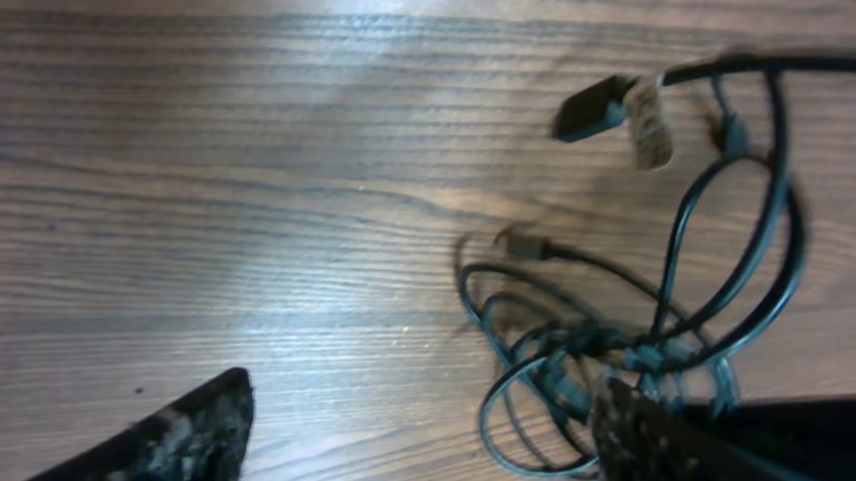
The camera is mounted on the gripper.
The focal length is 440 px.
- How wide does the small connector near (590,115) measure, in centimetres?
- 2.3 centimetres.
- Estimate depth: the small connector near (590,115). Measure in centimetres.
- 21.4 centimetres.
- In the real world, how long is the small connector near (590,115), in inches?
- 1.5 inches.
